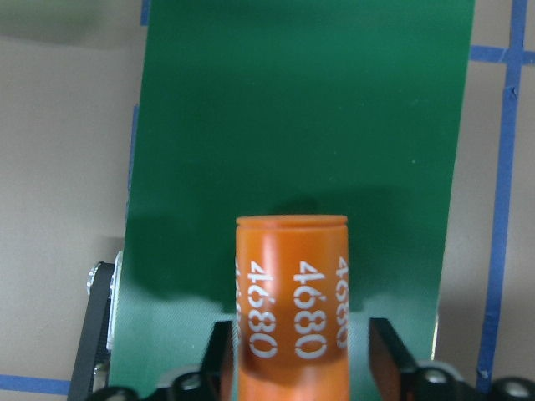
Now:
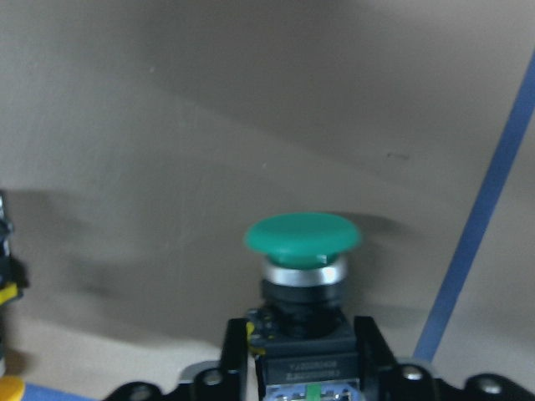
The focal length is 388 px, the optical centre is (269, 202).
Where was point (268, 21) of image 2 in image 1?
out of view
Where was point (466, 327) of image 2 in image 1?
out of view
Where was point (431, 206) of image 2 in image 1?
out of view
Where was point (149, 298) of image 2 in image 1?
out of view
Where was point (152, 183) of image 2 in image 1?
out of view
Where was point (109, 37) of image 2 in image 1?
out of view
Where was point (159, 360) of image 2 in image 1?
out of view
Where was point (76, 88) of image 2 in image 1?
out of view
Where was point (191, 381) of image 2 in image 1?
on the gripper
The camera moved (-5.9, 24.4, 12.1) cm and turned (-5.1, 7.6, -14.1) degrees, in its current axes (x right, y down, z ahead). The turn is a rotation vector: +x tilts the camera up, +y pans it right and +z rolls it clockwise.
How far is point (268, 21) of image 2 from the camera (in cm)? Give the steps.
In image 1: out of view, so can't triangulate
Depth by eye ≈ 15.0 cm
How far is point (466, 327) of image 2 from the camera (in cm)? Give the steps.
In image 1: out of view, so can't triangulate
Depth by eye ≈ 17.7 cm
